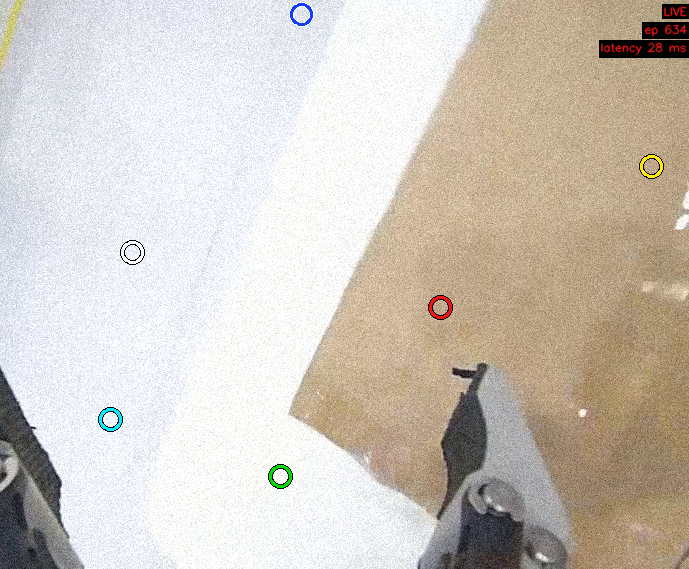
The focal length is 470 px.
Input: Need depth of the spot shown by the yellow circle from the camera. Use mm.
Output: 155
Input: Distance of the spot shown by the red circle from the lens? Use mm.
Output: 167
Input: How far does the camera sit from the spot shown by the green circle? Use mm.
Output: 343
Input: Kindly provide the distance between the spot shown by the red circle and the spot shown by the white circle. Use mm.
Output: 1404
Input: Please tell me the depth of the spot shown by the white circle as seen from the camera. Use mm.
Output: 1385
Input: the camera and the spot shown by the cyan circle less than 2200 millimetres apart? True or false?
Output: True
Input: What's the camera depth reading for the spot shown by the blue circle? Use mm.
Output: 1298
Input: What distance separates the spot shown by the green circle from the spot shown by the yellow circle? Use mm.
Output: 293
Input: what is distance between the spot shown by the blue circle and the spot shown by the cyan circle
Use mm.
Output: 1265
